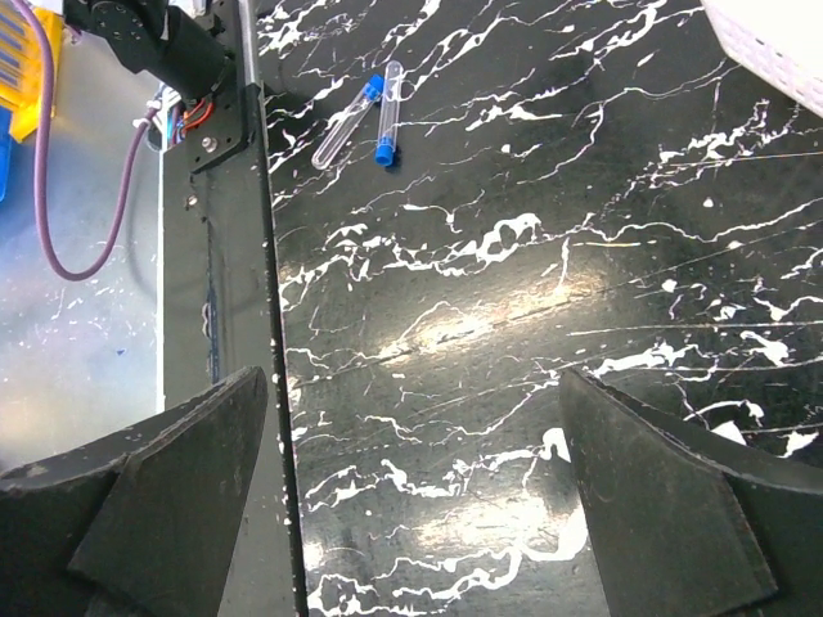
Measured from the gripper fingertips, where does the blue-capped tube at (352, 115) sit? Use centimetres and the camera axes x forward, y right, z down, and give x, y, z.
25.1, -4.9, -17.8
